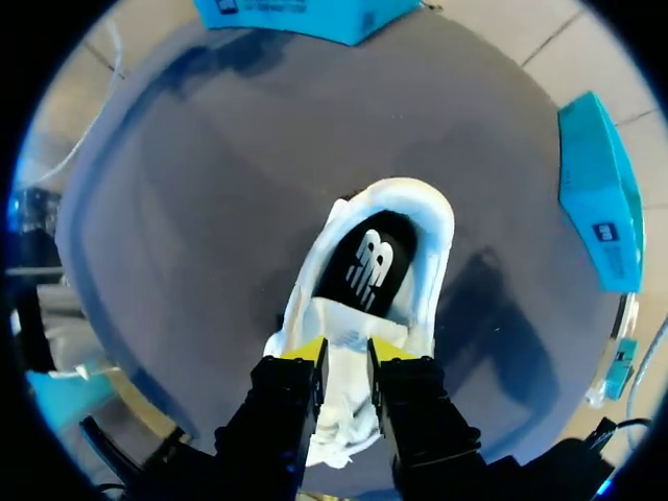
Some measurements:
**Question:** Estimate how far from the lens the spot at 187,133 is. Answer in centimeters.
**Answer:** 19.5 centimeters.

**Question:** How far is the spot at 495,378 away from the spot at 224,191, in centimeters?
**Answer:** 42.1 centimeters.

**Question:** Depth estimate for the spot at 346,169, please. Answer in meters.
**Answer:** 0.210 meters.

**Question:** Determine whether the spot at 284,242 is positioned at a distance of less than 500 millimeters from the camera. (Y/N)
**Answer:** Y.

